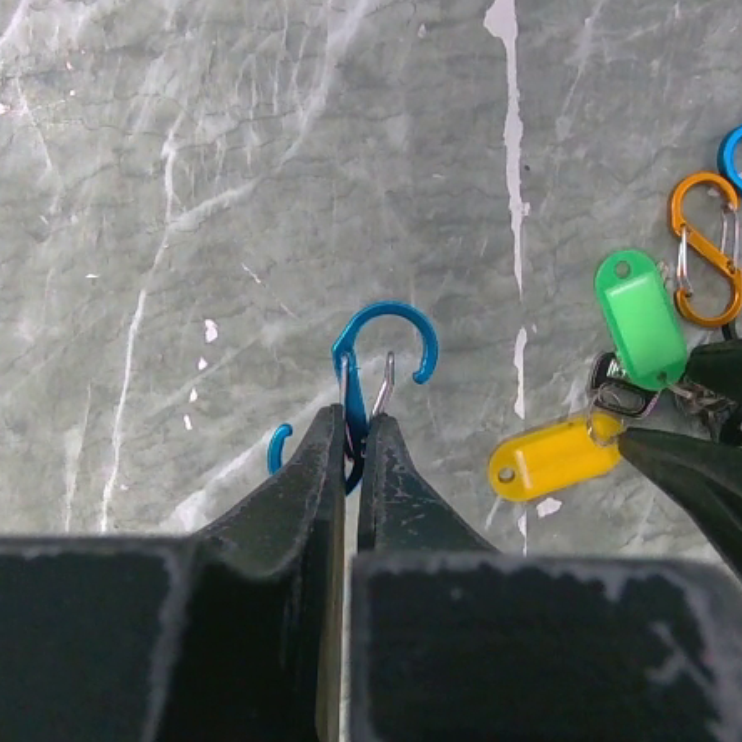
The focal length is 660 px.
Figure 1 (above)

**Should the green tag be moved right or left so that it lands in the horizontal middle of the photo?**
left

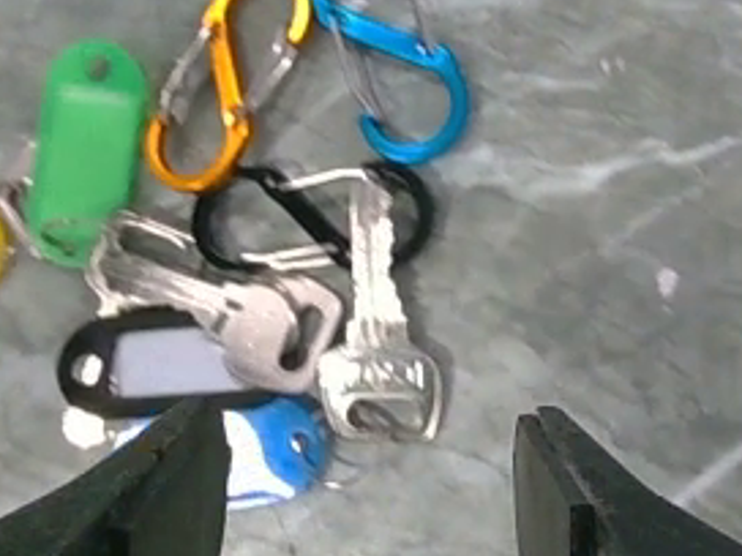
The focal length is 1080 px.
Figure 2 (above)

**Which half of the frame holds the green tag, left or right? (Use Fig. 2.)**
left

